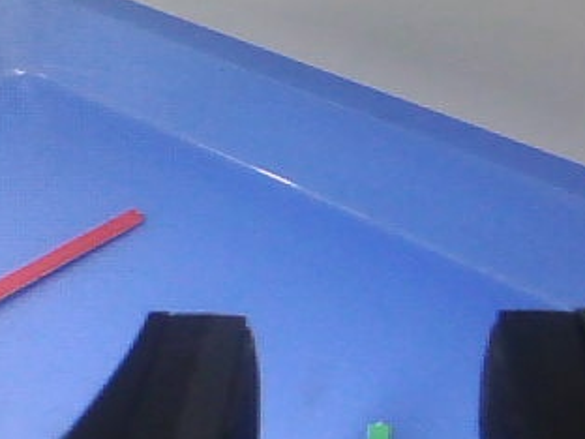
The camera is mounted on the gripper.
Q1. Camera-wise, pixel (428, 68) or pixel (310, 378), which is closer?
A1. pixel (310, 378)

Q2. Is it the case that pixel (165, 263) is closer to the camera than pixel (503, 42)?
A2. Yes.

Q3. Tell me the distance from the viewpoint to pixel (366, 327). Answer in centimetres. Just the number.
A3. 24

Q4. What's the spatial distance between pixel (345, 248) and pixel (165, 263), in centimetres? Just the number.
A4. 5

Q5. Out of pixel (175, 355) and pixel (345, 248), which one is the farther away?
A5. pixel (345, 248)

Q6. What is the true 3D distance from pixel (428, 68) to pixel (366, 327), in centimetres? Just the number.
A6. 12

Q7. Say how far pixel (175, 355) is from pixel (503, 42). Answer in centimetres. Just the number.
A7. 26

